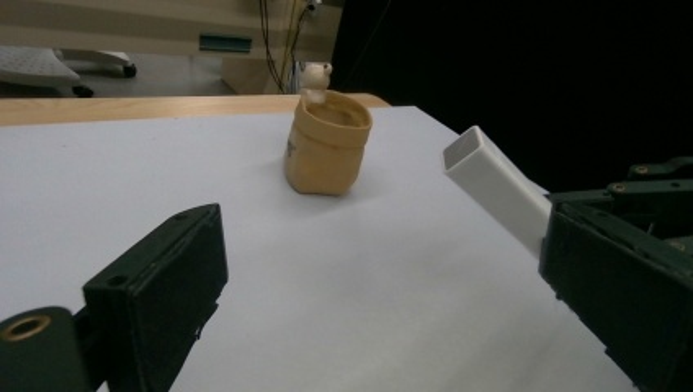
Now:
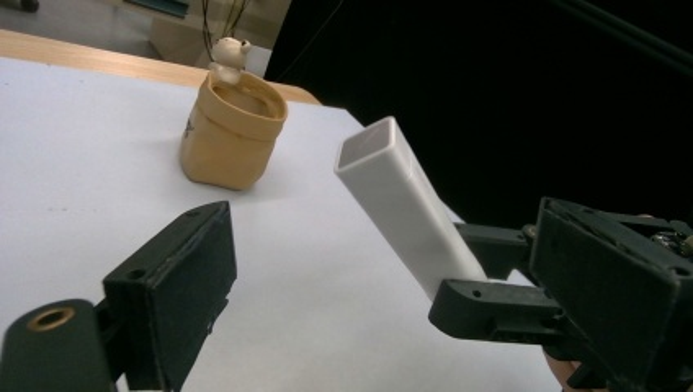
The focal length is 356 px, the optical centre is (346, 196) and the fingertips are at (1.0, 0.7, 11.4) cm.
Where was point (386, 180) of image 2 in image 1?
[483, 172]
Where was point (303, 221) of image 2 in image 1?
[398, 214]
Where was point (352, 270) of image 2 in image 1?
[452, 252]
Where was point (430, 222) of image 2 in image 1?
[526, 199]
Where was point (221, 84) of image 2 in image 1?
[312, 105]
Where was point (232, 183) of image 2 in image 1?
[333, 190]
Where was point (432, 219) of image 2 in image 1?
[526, 196]
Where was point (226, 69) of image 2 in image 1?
[314, 92]
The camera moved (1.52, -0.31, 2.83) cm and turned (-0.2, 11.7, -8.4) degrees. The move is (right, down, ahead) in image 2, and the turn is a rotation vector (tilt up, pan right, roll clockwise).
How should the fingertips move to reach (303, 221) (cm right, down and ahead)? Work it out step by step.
In image 1: (398, 214)
Lens distortion: small
Corrected for the turn = (398, 214) rotated by (0.2, -11.7, 8.4) degrees = (322, 215)
Parallax in x = 322 - 303 = 19 px
Pixels from centre = 322 - 346 = -24 px
Depth = (focal length * move right - pixels from centre * move ahead) / parallax = (356 * 1.52 - (-24) * 2.83) / 19 = (541.12 - (-67.92)) / 19 = 609.04 / 19 = 32.1 cm
Right of the camera = (x - centre x) * depth / focal length = (303 - 346) * 32.1 / 356 = -3.9 cm
Down from the camera = (y - centre y) * depth / focal length = (221 - 196) * 32.1 / 356 = 2.3 cm
Offset = (right, down, depth) - fingertips = (-3.9, 2.3, 32.1) - (1.0, 0.7, 11.4) = (-4.9, 1.6, 20.7) cm
If I closed now, would that point be between the fingertips? no
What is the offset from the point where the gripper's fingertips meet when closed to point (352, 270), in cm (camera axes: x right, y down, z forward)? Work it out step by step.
In image 1: (452, 252)
Lens distortion: small
Corrected for the turn = (452, 252) rotated by (0.2, -11.7, 8.4) degrees = (368, 258)
Parallax in x = 368 - 352 = 16 px
Pixels from centre = 368 - 346 = 22 px
Depth = (focal length * move right - pixels from centre * move ahead) / parallax = (356 * 1.52 - 22 * 2.83) / 16 = (541.12 - 62.26) / 16 = 478.86 / 16 = 29.9 cm
Right of the camera = (x - centre x) * depth / focal length = (352 - 346) * 29.9 / 356 = 0.5 cm
Down from the camera = (y - centre y) * depth / focal length = (270 - 196) * 29.9 / 356 = 6.2 cm
Offset = (right, down, depth) - fingertips = (0.5, 6.2, 29.9) - (1.0, 0.7, 11.4) = (-0.5, 5.5, 18.5) cm
If I closed now, would that point be between the fingertips? no
